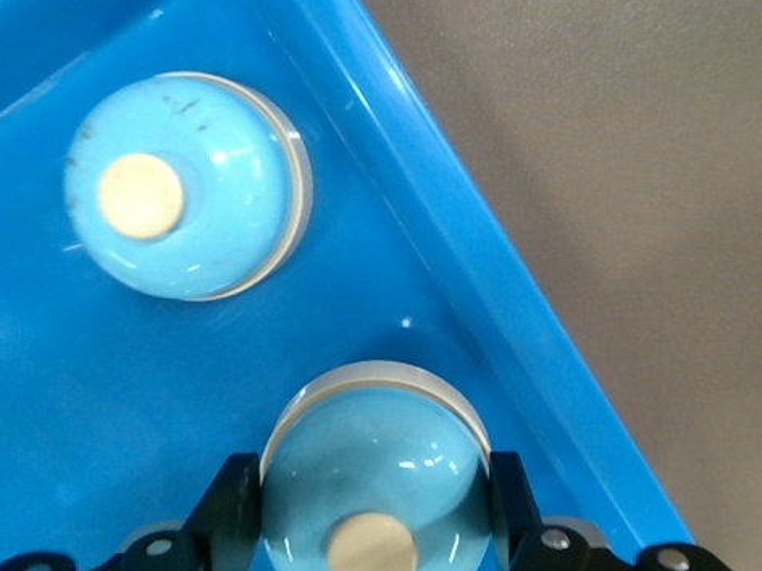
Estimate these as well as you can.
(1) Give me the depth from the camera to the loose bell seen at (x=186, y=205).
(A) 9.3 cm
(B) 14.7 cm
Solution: B
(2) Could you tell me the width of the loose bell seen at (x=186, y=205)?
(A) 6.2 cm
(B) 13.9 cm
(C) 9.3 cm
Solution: A
